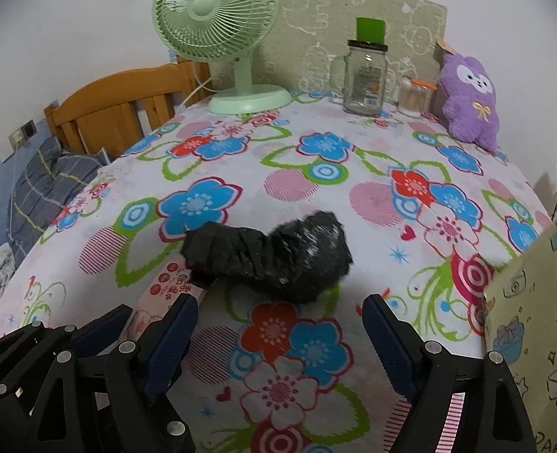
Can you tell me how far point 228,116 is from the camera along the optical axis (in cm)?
40.4

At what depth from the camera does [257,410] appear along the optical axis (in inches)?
4.04

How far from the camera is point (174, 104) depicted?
60.6 cm

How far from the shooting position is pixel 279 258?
131mm

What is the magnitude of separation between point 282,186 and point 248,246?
10.9 cm

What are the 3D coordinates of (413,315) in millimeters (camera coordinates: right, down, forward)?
(90, 59, 136)

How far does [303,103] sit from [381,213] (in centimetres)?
33.7

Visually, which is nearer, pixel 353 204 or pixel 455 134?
pixel 353 204

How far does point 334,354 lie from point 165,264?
130mm

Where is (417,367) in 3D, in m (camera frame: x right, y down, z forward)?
(0.046, 0.046, 0.061)

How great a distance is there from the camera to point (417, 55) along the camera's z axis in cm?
37.3

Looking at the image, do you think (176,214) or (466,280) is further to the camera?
(176,214)

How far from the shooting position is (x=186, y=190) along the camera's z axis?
24.3 centimetres

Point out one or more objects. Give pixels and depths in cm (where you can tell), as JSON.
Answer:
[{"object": "green lid", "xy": [370, 30]}, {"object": "black roll", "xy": [270, 256], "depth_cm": 13.4}, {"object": "yellow cartoon gift bag", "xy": [538, 337]}, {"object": "cotton-swab cup", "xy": [413, 98], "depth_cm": 38.4}, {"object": "purple plush toy", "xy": [469, 102], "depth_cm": 30.3}, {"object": "green desk fan", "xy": [218, 36], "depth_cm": 28.2}]

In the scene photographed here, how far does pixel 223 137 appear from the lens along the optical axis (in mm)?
335

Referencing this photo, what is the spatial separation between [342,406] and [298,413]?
0.024 meters

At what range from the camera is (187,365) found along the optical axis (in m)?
0.121

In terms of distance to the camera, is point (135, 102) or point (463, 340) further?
point (135, 102)
